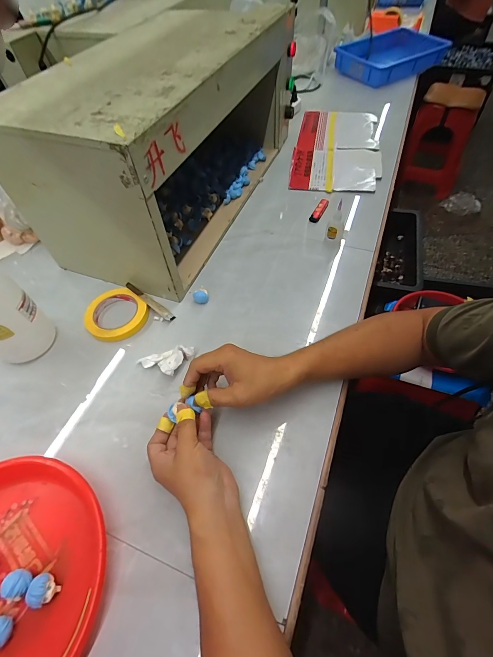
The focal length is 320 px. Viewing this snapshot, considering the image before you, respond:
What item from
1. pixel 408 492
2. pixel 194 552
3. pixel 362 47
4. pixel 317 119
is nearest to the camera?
pixel 194 552

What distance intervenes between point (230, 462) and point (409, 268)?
0.994m

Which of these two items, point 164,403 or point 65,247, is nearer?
point 164,403

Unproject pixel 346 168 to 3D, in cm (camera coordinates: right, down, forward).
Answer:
(24.8, -39.8, 79.0)

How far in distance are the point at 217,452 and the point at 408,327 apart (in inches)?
12.60

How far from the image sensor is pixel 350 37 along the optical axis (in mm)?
1165

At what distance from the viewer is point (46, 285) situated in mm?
651

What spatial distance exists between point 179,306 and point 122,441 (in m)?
0.246

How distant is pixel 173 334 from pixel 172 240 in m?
0.211

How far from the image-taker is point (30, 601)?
332 millimetres

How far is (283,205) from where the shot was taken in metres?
0.749

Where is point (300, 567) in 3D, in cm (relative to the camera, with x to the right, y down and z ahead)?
(6.1, 27.3, 36.2)

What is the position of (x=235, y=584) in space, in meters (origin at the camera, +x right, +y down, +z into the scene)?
(-0.010, 0.247, 0.306)

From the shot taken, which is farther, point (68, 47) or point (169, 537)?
point (68, 47)

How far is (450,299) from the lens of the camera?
86.8 centimetres

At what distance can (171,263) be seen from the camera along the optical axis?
1.700 feet

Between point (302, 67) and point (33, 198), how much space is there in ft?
3.503

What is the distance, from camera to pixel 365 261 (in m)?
0.612

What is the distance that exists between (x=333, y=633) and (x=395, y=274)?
3.505 ft

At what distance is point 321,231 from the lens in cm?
67.9

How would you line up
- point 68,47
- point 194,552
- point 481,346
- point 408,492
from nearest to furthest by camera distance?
point 194,552 < point 481,346 < point 408,492 < point 68,47

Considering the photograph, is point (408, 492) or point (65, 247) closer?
point (408, 492)

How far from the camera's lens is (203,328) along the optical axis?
0.551m
